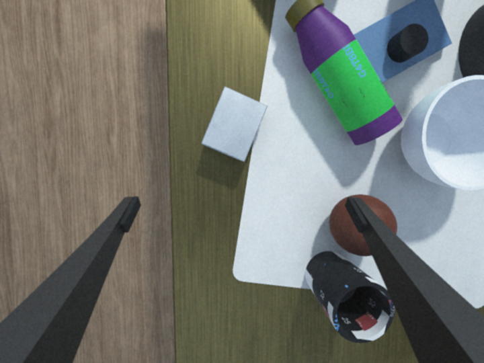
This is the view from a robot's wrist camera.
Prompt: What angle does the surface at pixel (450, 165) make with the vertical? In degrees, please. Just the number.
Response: 40

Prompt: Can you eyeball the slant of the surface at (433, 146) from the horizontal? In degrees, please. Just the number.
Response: 0

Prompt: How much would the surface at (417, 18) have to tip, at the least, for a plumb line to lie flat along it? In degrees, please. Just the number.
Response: 90

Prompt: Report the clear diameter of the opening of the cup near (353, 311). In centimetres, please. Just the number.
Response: 4

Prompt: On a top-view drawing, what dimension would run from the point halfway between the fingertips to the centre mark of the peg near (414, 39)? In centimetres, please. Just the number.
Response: 20

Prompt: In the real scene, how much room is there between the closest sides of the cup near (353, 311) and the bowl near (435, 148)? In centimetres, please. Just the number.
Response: 10

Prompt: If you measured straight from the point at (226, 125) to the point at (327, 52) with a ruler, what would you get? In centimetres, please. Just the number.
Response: 10

